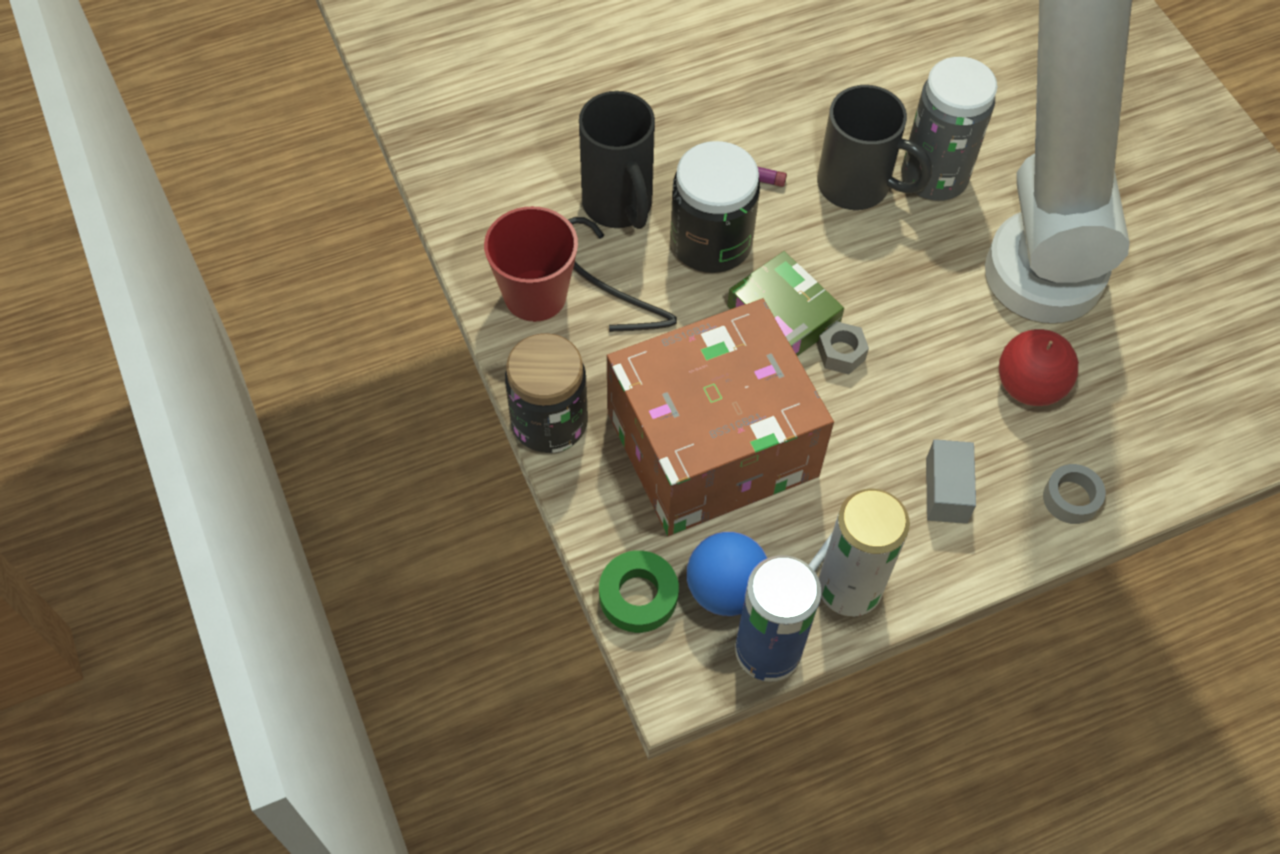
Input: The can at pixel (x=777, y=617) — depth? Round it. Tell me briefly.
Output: Close to 1.0 metres.
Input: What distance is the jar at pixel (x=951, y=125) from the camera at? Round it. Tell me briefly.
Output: Somewhere near 1.3 metres.
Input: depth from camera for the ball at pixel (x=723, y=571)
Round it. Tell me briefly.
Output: 1.1 metres, roughly.
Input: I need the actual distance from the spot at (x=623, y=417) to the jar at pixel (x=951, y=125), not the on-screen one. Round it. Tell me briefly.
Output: Around 0.4 metres.
